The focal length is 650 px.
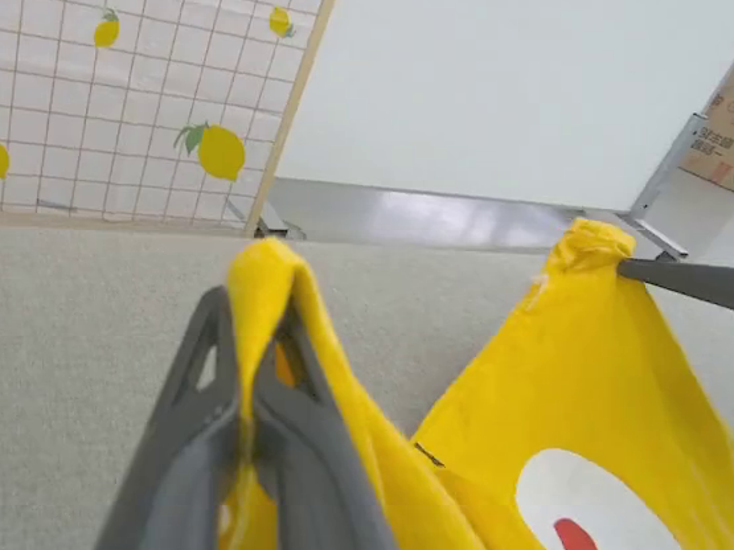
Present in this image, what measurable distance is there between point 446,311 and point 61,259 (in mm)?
277

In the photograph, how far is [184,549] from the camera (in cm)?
6.0

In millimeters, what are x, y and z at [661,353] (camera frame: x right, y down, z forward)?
(164, 44, 407)

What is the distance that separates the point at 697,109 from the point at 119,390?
5.707ft

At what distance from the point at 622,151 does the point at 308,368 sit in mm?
1726

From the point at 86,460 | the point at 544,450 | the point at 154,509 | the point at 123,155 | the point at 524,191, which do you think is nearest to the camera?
the point at 154,509

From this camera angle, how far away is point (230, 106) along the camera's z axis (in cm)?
91.2

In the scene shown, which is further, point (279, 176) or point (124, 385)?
point (279, 176)

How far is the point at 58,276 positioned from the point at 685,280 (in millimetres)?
352

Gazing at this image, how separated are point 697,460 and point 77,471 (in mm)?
323

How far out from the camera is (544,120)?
1477mm

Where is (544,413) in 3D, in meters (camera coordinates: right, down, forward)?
(0.091, 0.073, 0.368)

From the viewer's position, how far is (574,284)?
0.411m

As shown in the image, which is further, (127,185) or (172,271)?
(127,185)

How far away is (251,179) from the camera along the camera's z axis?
3.322ft

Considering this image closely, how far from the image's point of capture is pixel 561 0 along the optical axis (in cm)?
128.6

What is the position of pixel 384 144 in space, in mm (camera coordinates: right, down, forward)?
(33, -257, 1295)

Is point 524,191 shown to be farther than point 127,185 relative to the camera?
Yes

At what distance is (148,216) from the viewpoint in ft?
3.157

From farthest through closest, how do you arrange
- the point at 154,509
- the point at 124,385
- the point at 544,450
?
the point at 544,450, the point at 124,385, the point at 154,509

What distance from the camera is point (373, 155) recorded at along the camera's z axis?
4.262 ft

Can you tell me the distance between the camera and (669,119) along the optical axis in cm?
168.8

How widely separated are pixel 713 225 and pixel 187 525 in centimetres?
269.1
